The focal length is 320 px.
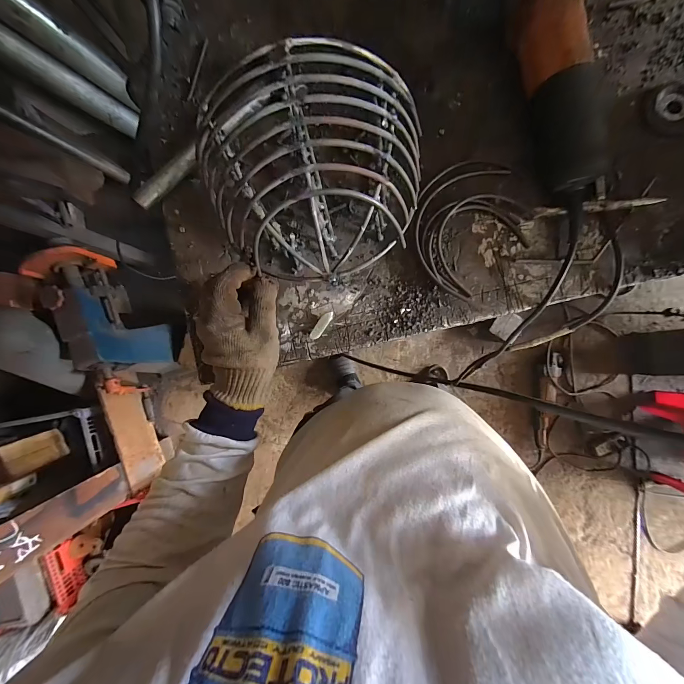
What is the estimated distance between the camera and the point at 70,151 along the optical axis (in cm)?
85.9

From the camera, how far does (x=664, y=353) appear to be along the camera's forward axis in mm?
1033

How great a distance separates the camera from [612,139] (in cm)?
37.5

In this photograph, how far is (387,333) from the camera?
0.389 m

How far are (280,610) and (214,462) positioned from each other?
0.607ft

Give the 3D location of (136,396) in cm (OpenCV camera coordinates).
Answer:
(-75.1, 19.8, 116.3)

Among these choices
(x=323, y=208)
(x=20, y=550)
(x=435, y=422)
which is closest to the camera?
(x=435, y=422)

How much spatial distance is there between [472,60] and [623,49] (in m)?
0.168

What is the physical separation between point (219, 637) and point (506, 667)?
13.5 cm

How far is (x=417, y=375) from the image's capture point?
1240 mm

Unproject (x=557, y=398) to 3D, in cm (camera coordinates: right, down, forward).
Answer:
(80.1, 21.0, 118.3)

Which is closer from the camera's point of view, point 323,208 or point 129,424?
point 323,208

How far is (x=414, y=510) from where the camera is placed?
23.2 centimetres

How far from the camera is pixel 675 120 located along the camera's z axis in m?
0.357

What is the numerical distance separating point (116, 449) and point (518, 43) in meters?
1.416

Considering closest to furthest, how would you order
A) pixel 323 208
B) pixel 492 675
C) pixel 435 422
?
pixel 492 675, pixel 435 422, pixel 323 208

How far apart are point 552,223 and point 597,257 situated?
65 millimetres

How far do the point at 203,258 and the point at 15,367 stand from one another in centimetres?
87.9

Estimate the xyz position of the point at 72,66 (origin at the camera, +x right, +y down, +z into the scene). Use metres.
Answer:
(-0.649, -0.665, 0.768)

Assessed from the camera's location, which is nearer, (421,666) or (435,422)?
(421,666)

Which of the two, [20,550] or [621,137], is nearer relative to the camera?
[621,137]

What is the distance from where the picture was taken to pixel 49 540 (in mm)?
812

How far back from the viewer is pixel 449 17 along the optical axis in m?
0.385
